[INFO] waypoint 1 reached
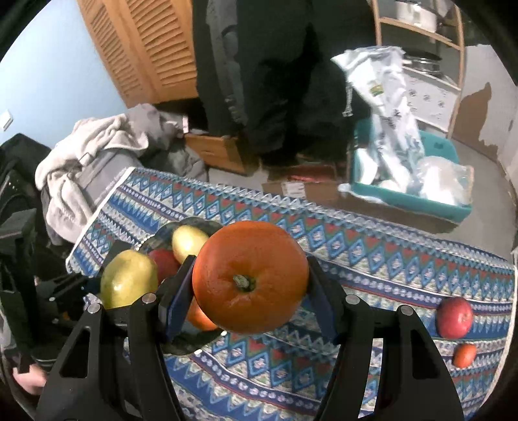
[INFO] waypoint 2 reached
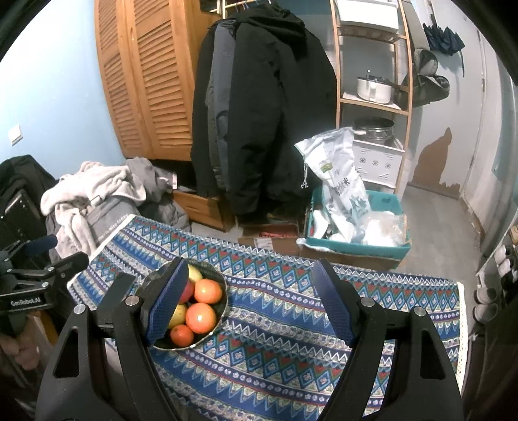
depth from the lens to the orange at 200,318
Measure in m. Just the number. 0.342
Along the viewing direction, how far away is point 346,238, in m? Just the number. 0.569
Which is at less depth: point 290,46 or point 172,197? point 290,46
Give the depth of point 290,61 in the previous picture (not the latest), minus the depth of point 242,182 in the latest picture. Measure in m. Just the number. -0.313
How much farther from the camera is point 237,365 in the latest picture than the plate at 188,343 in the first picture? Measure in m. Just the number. 0.057
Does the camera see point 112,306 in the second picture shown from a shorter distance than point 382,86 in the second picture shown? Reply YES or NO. YES
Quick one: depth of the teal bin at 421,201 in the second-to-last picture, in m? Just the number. 0.316
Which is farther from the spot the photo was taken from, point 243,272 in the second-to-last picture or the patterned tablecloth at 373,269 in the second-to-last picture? patterned tablecloth at 373,269 in the second-to-last picture
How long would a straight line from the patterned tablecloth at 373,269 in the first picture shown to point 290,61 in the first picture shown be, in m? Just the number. 0.438
